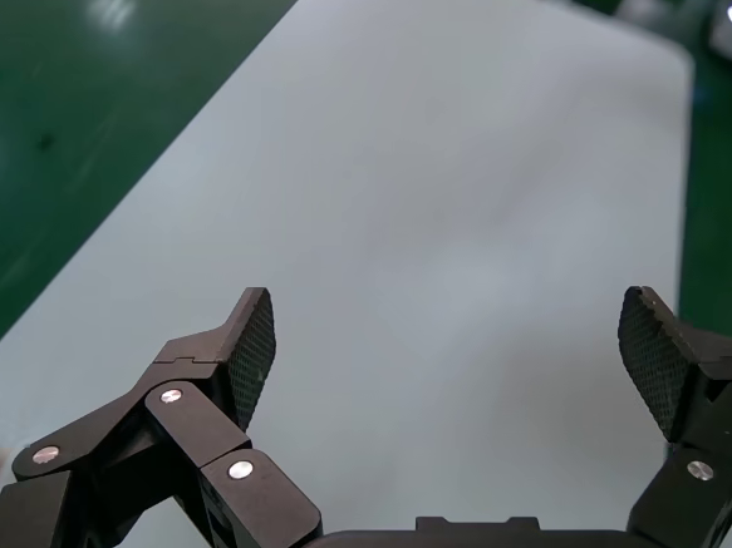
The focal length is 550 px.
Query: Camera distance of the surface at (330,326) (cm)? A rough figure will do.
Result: Approximately 51 cm.
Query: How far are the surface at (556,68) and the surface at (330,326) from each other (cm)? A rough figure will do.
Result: Approximately 50 cm.
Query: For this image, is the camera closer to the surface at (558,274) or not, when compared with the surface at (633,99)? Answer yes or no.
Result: Yes.
